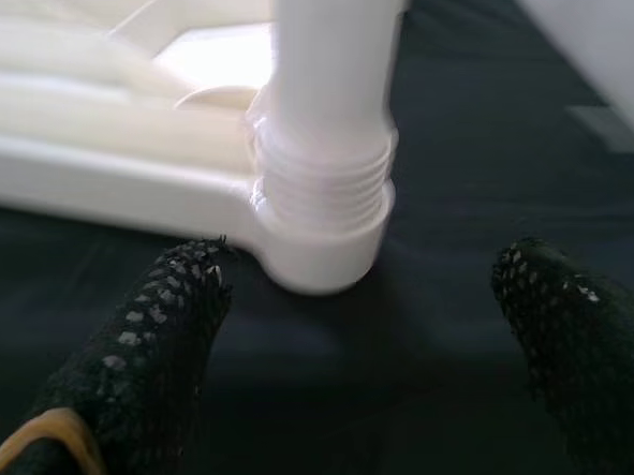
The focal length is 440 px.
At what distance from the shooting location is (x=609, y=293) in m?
0.069

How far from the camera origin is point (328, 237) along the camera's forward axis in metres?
0.164

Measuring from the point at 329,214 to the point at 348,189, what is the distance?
0.042 ft

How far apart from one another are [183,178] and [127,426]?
131 mm

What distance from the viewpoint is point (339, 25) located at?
115 millimetres

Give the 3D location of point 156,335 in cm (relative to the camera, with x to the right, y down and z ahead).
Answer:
(-2.3, 1.4, 6.3)

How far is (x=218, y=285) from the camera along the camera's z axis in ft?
0.287

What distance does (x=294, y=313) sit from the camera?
187mm

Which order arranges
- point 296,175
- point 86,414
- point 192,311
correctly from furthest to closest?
point 296,175 > point 192,311 > point 86,414

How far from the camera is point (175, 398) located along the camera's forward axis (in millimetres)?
66

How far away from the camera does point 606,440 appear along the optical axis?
0.208 feet

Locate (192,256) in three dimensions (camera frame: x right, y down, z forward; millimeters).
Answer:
(-23, 4, 81)

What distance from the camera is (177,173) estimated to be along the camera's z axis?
174 mm

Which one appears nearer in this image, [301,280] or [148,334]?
[148,334]

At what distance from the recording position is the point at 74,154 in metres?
0.178

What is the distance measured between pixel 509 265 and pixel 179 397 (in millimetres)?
67

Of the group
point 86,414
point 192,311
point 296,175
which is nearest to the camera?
point 86,414

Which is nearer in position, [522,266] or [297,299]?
[522,266]

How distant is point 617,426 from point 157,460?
6.5cm

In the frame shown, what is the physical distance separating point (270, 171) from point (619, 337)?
117 millimetres

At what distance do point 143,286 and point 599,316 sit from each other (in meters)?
0.072

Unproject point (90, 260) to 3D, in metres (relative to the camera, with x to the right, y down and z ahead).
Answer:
(-0.102, 0.010, 0.197)

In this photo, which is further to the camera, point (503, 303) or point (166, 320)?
point (503, 303)
